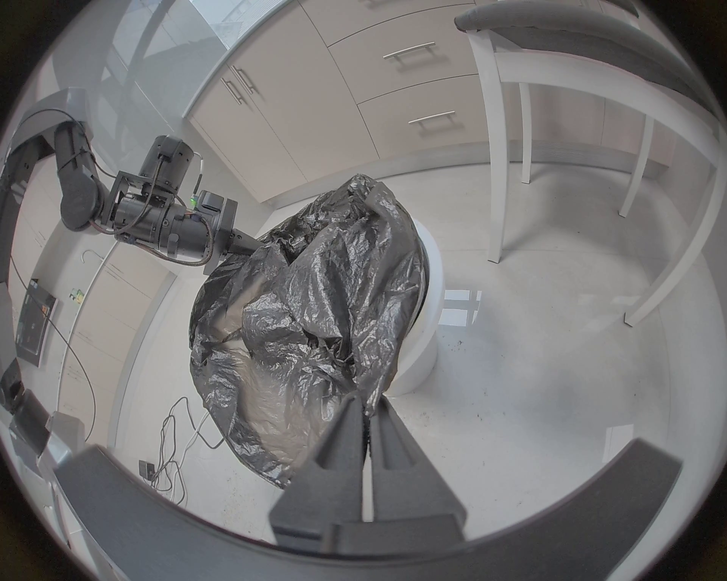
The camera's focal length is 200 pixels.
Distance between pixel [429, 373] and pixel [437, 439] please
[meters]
0.116
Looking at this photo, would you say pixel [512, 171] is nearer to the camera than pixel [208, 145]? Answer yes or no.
yes
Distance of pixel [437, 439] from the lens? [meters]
0.263
